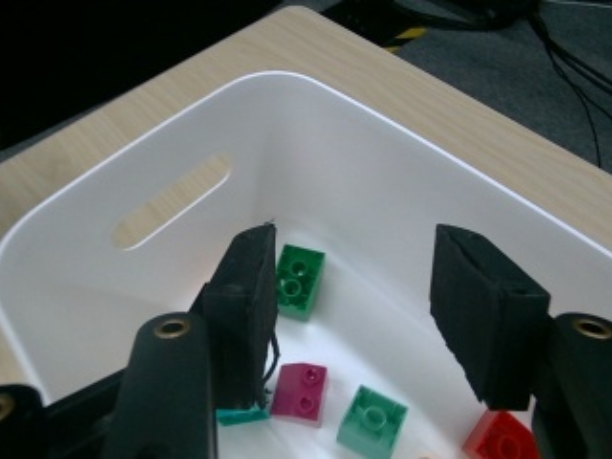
<question>How far from the camera would you say the red brick at pixel (500, 435) is, in m? Number only.</question>
<answer>0.233</answer>
<question>Figure out whether the spot at pixel (387, 437) or the spot at pixel (211, 64) is nearer the camera.</question>
<answer>spot at pixel (387, 437)</answer>
<question>Compute the depth of the magenta brick at pixel (301, 391) in camera coordinates. Report lengths in m. Number only.</question>
<answer>0.247</answer>
<question>quick q: the light green brick at pixel (373, 419) under 0.55 metres from the cam? Answer yes or no.</question>
<answer>Yes</answer>
<question>Measure how much further back the spot at pixel (603, 192) is relative to the spot at pixel (601, 280). Report lengths in m. Number only.</question>
<answer>0.185</answer>
<question>Distance from the light green brick at pixel (373, 419) to the spot at pixel (601, 280), in m? Number only.</question>
<answer>0.147</answer>
<question>The spot at pixel (150, 339) and the spot at pixel (427, 169): which one is nearer to the camera?</question>
<answer>spot at pixel (150, 339)</answer>
<question>What is the distance between the magenta brick at pixel (301, 391) and the spot at pixel (211, 64), measured point to point, in m? Number only.</question>
<answer>0.383</answer>
